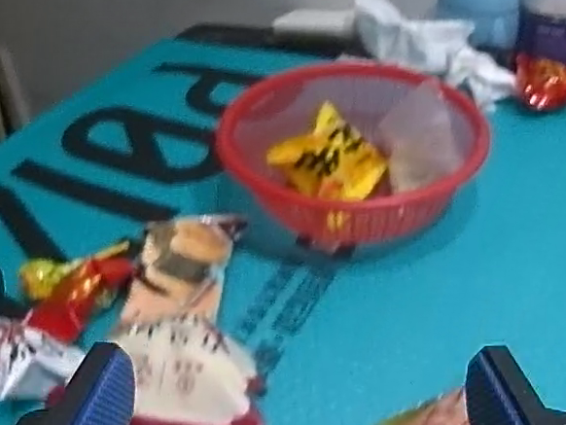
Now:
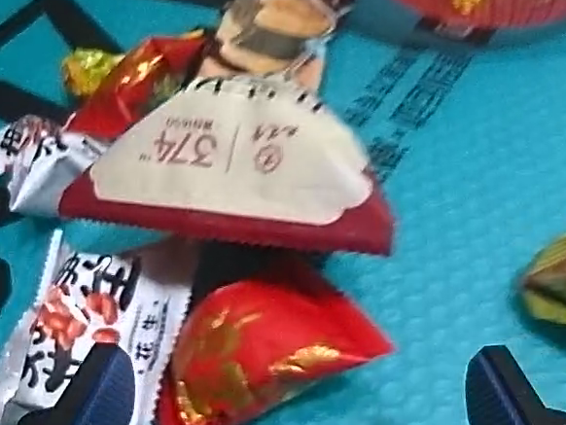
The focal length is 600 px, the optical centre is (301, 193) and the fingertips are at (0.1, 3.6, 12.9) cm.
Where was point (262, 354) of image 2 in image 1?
out of view
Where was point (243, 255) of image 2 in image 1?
out of view
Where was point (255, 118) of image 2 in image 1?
[175, 355]
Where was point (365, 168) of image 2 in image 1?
[248, 385]
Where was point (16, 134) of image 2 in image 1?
out of view
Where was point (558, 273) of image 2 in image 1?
out of view
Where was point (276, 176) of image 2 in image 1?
[190, 396]
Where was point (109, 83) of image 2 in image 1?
[59, 292]
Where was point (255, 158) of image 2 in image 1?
[176, 383]
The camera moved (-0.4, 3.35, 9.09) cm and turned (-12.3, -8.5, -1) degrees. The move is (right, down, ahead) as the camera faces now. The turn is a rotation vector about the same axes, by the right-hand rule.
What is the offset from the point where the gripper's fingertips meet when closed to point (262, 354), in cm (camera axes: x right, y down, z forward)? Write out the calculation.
In image 1: out of view, so can't triangulate
Depth ≈ 14.6 cm
Right of the camera = (x − centre x) × depth ÷ focal length = (262 − 301) × 14.6 ÷ 600 = -0.9 cm
Down from the camera = (y − centre y) × depth ÷ focal length = (354 − 193) × 14.6 ÷ 600 = 3.9 cm
From the fingertips = (right, down, depth) − fingertips = (-0.9, 3.9, 14.6) − (0.1, 3.6, 12.9) = (-1.0, 0.3, 1.7) cm
Between the fingers? no
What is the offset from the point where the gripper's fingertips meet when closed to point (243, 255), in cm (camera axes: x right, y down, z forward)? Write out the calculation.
In image 1: out of view, so can't triangulate
Depth ≈ 17.7 cm
Right of the camera = (x − centre x) × depth ÷ focal length = (243 − 301) × 17.7 ÷ 600 = -1.7 cm
Down from the camera = (y − centre y) × depth ÷ focal length = (255 − 193) × 17.7 ÷ 600 = 1.8 cm
From the fingertips = (right, down, depth) − fingertips = (-1.7, 1.8, 17.7) − (0.1, 3.6, 12.9) = (-1.8, -1.8, 4.8) cm
Between the fingers? no
